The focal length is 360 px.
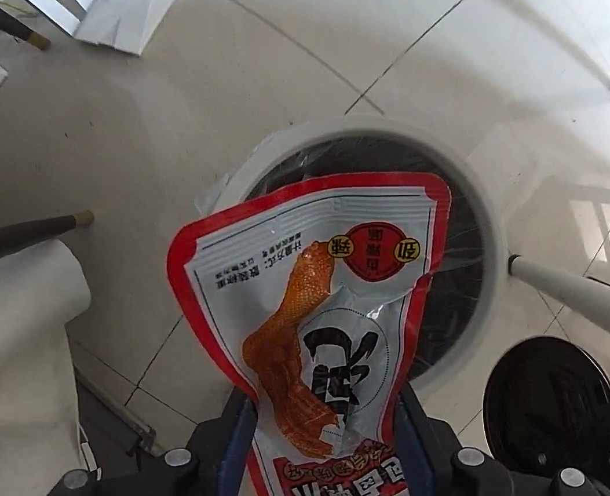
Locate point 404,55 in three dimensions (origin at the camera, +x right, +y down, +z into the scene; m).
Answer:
(0.151, -0.310, 0.492)

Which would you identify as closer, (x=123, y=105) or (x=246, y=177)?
(x=246, y=177)

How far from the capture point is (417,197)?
0.309 feet

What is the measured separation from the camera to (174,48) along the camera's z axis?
1.474 ft

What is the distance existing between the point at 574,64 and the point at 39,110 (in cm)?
101.1

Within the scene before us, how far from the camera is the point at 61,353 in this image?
378 mm

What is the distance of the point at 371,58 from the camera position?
488 mm

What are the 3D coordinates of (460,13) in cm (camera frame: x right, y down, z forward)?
(26.4, -42.6, 48.8)

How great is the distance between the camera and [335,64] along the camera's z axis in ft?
1.588

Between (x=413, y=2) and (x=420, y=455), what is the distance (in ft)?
2.098

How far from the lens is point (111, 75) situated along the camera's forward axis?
1.448 feet

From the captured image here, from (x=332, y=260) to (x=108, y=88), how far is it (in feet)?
1.729

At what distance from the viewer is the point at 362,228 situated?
95mm

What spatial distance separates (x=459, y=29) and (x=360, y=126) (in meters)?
0.453

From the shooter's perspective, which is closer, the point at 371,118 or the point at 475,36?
the point at 371,118

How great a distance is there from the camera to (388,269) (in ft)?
0.315

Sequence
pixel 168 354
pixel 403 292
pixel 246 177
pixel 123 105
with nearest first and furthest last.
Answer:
pixel 403 292
pixel 246 177
pixel 123 105
pixel 168 354

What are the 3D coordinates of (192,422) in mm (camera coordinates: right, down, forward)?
(-200, 297, 545)

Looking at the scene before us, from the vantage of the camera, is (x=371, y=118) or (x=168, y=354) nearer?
(x=371, y=118)

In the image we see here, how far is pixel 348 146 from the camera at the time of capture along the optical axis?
0.884 ft

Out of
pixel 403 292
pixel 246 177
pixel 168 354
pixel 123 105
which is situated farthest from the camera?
pixel 168 354

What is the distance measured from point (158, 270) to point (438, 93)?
1.684ft

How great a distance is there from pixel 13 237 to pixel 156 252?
0.233 meters
